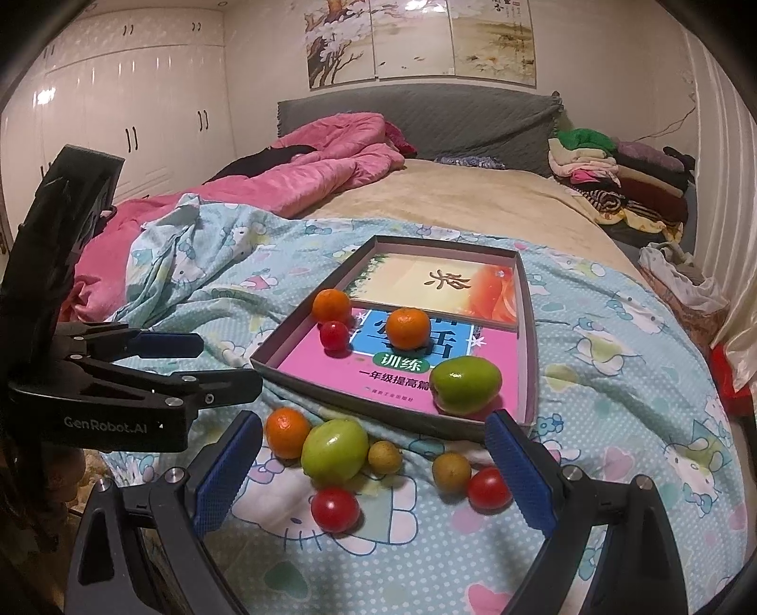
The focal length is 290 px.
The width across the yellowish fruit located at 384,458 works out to 2 cm.
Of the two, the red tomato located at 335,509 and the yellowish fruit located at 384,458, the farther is the yellowish fruit.
